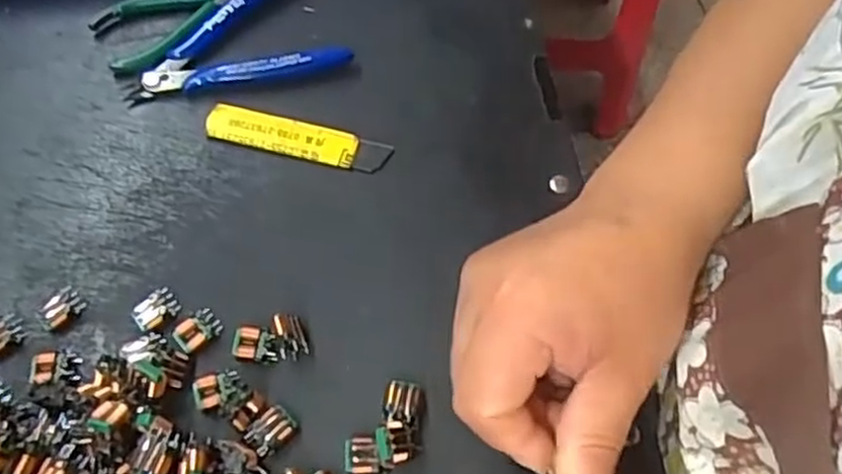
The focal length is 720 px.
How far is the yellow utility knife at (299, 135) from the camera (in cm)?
37.7
